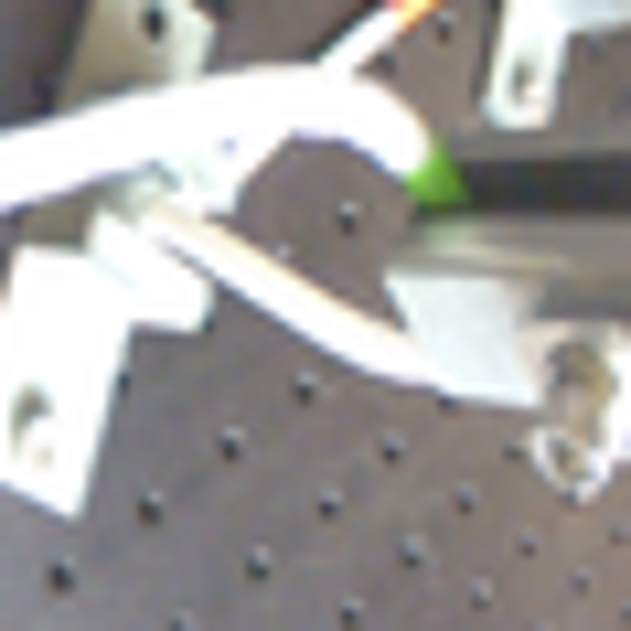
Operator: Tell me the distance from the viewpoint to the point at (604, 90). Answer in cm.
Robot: Roughly 35.9 centimeters.
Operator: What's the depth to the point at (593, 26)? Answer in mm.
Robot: Roughly 354 millimeters.
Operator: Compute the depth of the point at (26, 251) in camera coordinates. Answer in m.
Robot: Roughly 0.217 meters.
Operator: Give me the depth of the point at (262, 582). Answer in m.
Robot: Roughly 0.267 meters.
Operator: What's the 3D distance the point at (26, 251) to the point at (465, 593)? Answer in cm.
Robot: Roughly 15.8 centimeters.
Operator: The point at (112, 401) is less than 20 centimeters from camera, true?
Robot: No.
